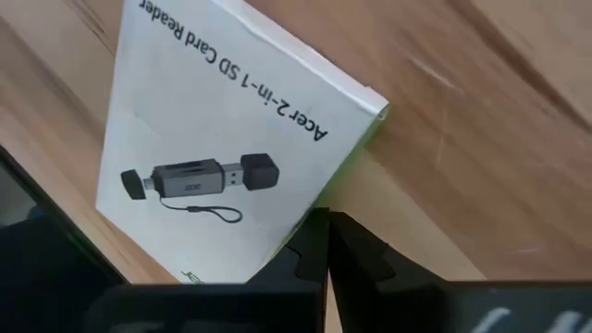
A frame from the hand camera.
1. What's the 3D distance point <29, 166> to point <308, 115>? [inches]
8.0 inches
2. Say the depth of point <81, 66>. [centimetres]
13.2 centimetres
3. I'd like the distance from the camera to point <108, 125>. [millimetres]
123 millimetres
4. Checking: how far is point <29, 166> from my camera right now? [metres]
0.190 metres
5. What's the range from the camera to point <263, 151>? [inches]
3.9 inches
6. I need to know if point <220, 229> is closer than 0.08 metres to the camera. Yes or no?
no
